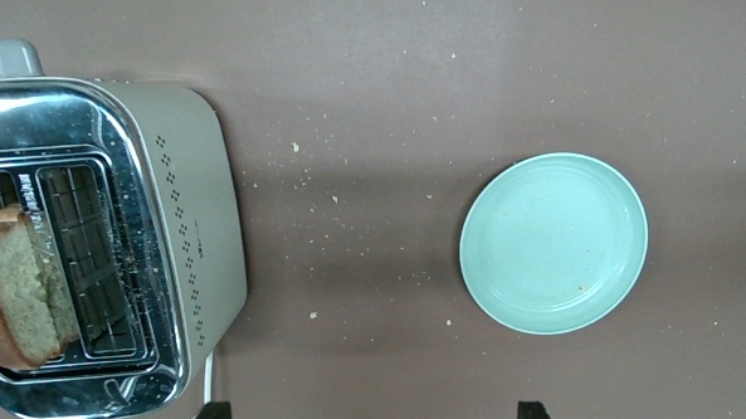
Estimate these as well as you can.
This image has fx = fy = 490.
> Taking x to grow rightward, would the offset dx = x_object - x_centre for the toaster be negative or positive?
A) negative
B) positive
A)
> Moving the toaster the greatest distance sideways to touch a side border, which border, right or left, would it touch?
A) right
B) left
A)
